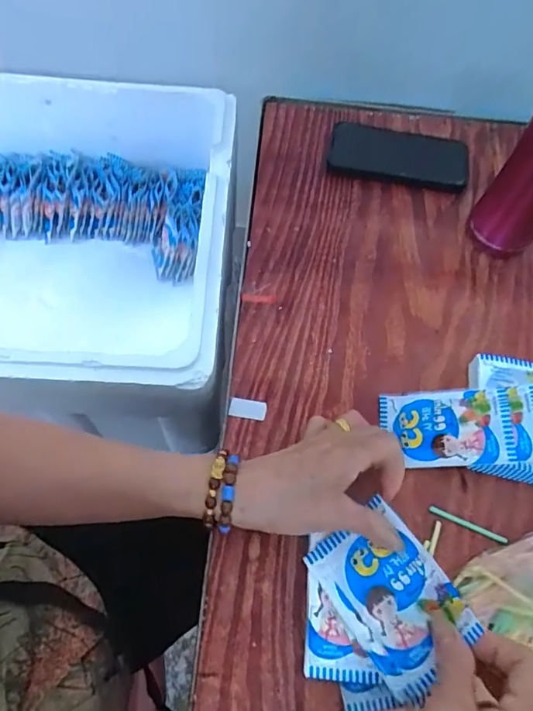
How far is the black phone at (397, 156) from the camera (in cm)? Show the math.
Edge pixels: (329, 145), (468, 170)
Real size parallel to the image plane: about 17.1 cm
Apparent size = sqrt((468 - 329)^2 + (170 - 145)^2) = 141 px
Focal length: about 470 px
Depth = focal length * real size / apparent size = 470 * 17.1 / 141 = 57.0 cm
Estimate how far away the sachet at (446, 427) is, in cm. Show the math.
Edge pixels: (379, 425), (532, 419)
Real size parallel to the image plane: about 13.1 cm
Apparent size = sqrt((532 - 379)^2 + (425 - 419)^2) = 153 px
Depth = focal length * real size / apparent size = 470 * 13.1 / 153 = 40.2 cm
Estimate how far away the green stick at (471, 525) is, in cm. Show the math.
Edge pixels: (428, 508), (508, 543)
Real size parallel to the image plane: about 7.1 cm
Apparent size = sqrt((508 - 428)^2 + (543 - 508)^2) = 87 px
Depth = focal length * real size / apparent size = 470 * 7.1 / 87 = 38.4 cm
